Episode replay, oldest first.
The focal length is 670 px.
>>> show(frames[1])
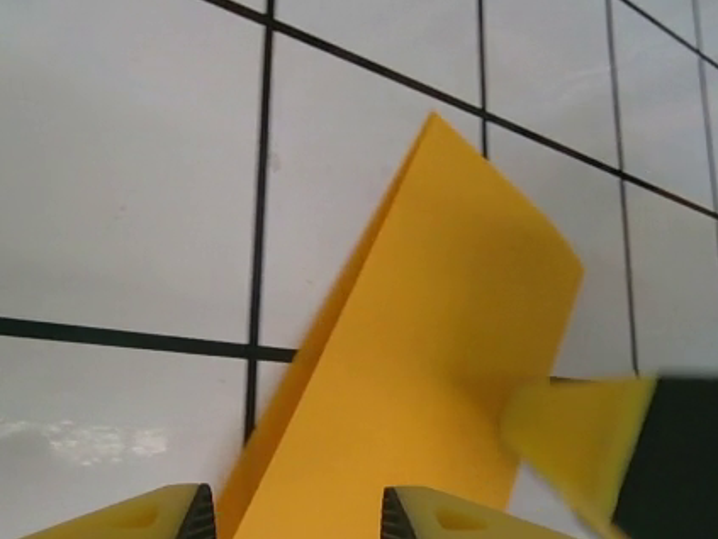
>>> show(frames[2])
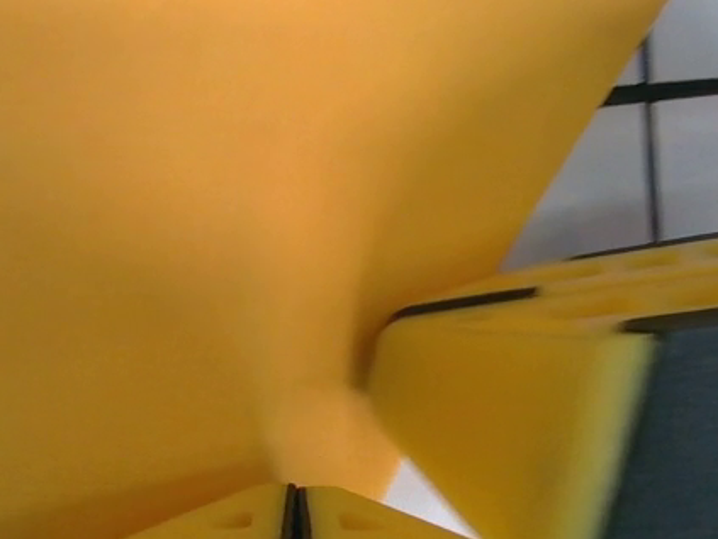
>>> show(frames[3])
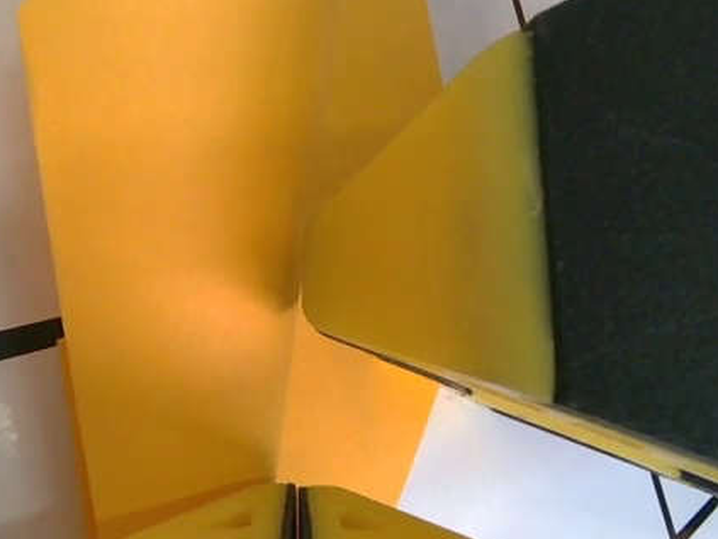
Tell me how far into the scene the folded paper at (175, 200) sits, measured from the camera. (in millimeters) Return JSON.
{"answer_mm": 109}
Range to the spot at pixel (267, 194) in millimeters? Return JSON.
{"answer_mm": 122}
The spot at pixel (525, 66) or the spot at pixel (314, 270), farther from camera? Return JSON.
{"answer": "spot at pixel (314, 270)"}
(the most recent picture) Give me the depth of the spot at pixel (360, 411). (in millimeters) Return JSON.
{"answer_mm": 129}
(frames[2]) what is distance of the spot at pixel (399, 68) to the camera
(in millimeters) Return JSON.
{"answer_mm": 105}
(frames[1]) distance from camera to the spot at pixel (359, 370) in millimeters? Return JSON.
{"answer_mm": 202}
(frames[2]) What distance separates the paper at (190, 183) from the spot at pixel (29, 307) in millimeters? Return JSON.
{"answer_mm": 25}
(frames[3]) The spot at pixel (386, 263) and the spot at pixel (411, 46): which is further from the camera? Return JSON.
{"answer": "spot at pixel (411, 46)"}
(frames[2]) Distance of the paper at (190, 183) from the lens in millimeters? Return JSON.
{"answer_mm": 85}
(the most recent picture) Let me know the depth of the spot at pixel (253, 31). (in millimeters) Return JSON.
{"answer_mm": 128}
